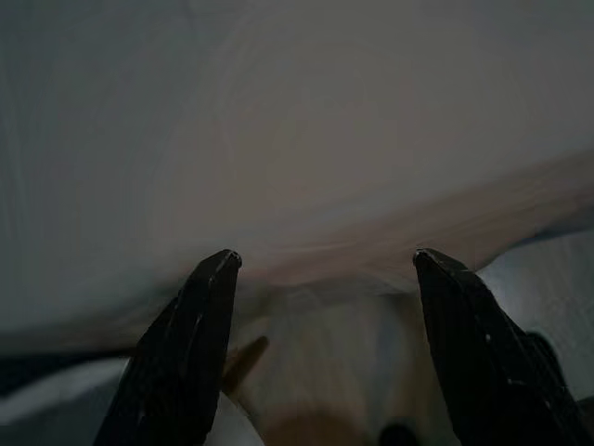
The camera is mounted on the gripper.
Question: Next, the distance between point 304,251 and point 510,373.
[a] 0.212 m
[b] 0.705 m
[c] 0.387 m
[d] 1.286 m
Answer: [a]

Question: Tell me the distance from the viewpoint to point 356,84.
[a] 0.625 m
[b] 0.428 m
[c] 0.293 m
[d] 0.200 m
Answer: [c]

Question: distance camera point 243,163
[a] 0.172 m
[b] 0.288 m
Answer: [b]

Question: From this vantage point, how far off is point 367,144?
[a] 1.259 m
[b] 0.129 m
[c] 0.276 m
[d] 0.589 m
Answer: [c]

